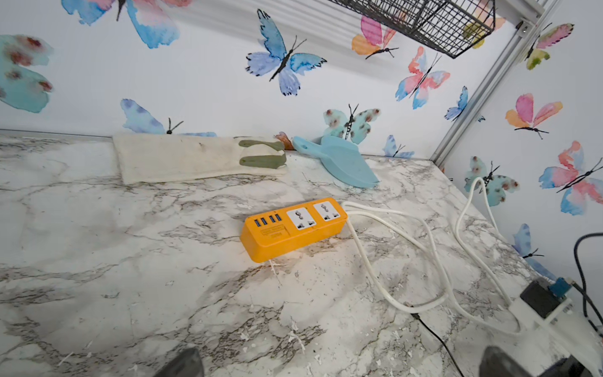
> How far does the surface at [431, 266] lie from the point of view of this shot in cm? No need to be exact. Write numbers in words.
forty-seven centimetres
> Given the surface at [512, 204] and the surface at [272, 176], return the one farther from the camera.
the surface at [512, 204]
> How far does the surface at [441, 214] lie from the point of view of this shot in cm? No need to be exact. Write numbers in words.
sixty-one centimetres
